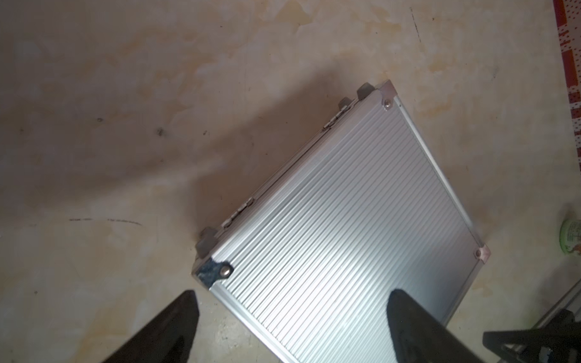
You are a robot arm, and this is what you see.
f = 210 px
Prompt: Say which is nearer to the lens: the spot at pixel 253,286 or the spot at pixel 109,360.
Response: spot at pixel 109,360

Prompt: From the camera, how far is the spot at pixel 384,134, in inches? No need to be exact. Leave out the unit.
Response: 7

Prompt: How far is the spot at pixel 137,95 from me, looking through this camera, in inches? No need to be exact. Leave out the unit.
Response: 7

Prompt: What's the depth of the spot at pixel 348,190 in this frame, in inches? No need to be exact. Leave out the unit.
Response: 7

